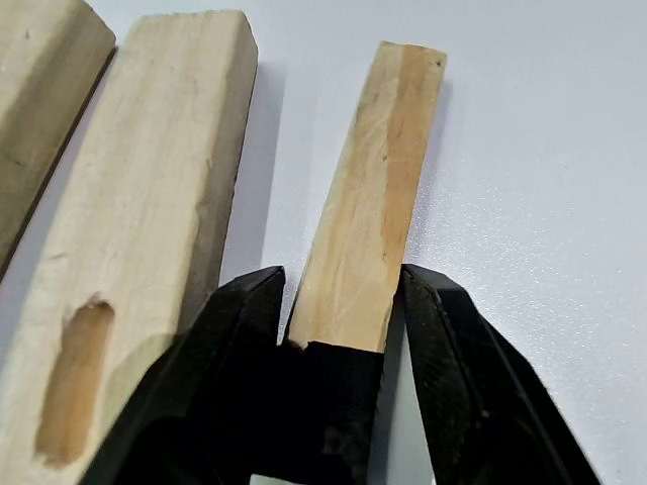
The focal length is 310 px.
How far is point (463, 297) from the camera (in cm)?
7.1
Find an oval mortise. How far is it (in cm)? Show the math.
Position in the image: (71, 396)
Edges: (50, 378), (97, 388)
Span in pixels = sqrt((97 - 50)**2 + (388 - 378)**2) = 48 px
True span ~ 1.2 cm
Depth = focal length * true span / span in pixels = 310 * 1.2 / 48 = 7.8 cm
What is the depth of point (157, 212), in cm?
9.4
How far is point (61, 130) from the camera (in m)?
0.126
